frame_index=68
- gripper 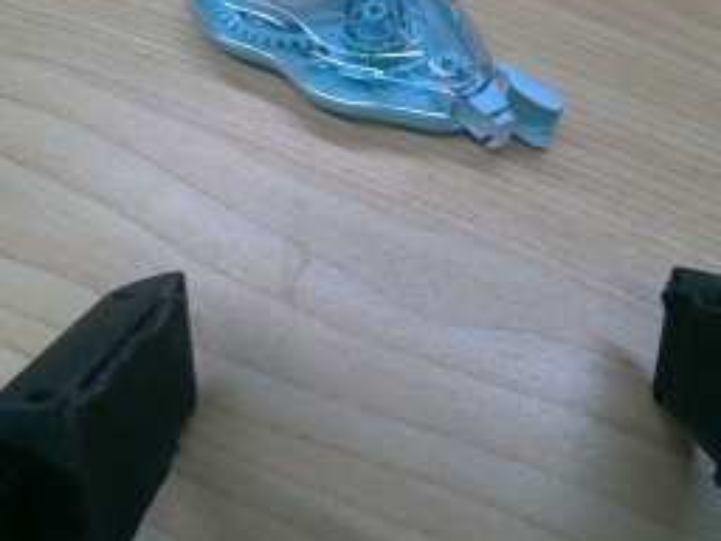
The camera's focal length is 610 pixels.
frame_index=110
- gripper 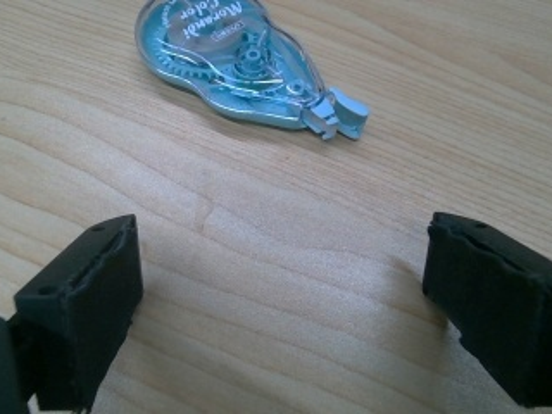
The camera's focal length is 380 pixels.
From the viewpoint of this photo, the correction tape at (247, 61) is 13.1 centimetres away.
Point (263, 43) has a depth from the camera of 13.3 centimetres.
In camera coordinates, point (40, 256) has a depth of 10.3 centimetres.
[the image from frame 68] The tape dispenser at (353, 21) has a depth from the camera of 13.1 centimetres.
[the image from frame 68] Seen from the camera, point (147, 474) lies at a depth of 7.3 centimetres.
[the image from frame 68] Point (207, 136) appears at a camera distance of 13.0 centimetres.
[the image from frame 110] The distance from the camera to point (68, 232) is 10.7 centimetres.
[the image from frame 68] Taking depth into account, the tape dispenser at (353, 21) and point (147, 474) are 10.0 centimetres apart.
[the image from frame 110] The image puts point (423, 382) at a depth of 9.5 centimetres.
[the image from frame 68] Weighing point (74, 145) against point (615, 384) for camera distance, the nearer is point (615, 384).
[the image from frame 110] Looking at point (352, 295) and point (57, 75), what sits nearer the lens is point (352, 295).
